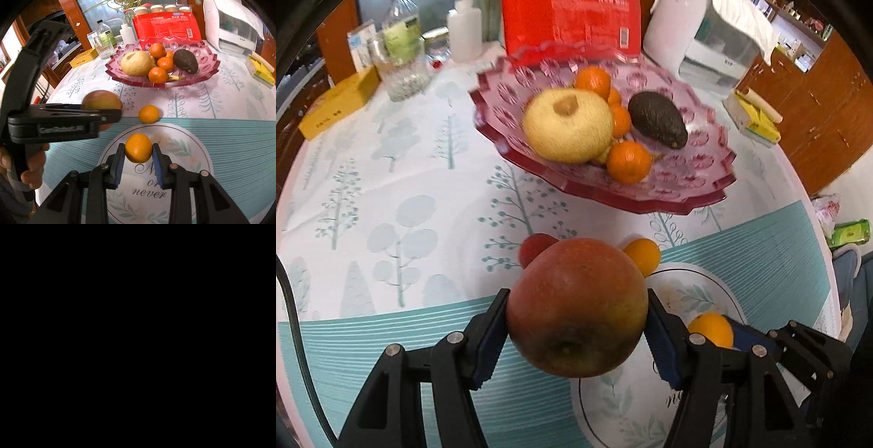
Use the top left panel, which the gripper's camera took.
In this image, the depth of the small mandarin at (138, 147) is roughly 4.2 inches.
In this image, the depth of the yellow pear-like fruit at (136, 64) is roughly 7.6 inches.
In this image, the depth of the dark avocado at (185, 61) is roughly 7.5 inches.
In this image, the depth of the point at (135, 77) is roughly 8.8 inches.
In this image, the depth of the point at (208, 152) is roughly 5.5 inches.
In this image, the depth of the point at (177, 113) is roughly 7.6 inches.
